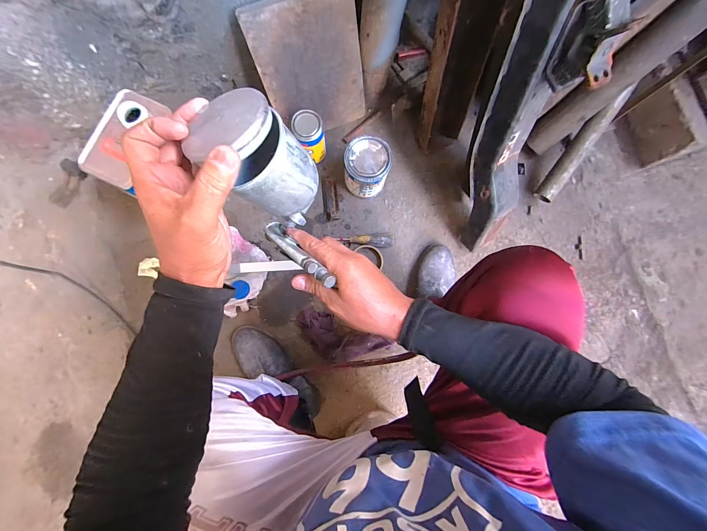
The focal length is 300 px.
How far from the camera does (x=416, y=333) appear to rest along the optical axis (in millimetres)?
301

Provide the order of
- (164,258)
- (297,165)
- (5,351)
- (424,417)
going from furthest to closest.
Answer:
(5,351), (424,417), (297,165), (164,258)

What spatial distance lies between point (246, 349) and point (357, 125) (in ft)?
2.098

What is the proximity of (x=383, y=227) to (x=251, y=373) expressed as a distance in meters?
0.481

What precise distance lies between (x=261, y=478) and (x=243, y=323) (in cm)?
42.3

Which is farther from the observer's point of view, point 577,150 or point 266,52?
point 577,150

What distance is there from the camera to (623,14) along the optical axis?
353mm

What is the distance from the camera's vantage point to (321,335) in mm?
704

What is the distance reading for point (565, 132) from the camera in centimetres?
74.3

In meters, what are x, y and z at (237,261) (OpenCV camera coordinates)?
(-0.284, -0.010, 0.735)

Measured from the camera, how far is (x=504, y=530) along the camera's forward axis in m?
0.188

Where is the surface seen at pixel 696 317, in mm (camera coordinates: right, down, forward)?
(924, 140, 806)

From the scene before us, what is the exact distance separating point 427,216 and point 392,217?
0.308ft

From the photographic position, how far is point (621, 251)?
0.814 meters

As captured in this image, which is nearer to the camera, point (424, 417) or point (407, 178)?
point (424, 417)

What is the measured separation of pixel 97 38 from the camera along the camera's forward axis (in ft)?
1.796

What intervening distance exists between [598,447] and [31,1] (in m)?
0.910

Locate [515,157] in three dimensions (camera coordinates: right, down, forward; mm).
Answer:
(322, -216, 596)

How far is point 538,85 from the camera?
0.449 m

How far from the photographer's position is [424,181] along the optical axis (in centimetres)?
81.2

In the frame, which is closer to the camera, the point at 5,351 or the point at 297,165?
the point at 297,165

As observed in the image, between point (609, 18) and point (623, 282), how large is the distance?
72.2 centimetres

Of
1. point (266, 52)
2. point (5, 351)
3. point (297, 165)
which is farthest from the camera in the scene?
point (5, 351)
